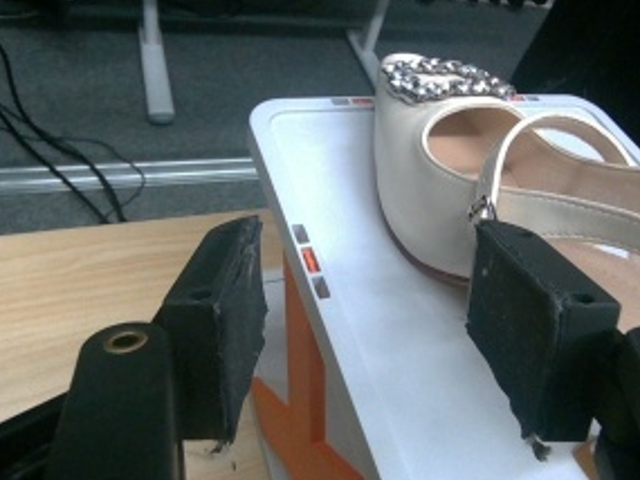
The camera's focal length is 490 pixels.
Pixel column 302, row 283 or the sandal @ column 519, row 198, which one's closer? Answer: sandal @ column 519, row 198
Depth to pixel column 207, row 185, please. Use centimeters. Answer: 126
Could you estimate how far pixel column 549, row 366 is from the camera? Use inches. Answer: 3
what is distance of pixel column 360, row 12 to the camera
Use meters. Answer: 2.04
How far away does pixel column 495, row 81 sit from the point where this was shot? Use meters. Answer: 0.22
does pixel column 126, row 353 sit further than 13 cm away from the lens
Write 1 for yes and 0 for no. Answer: 0
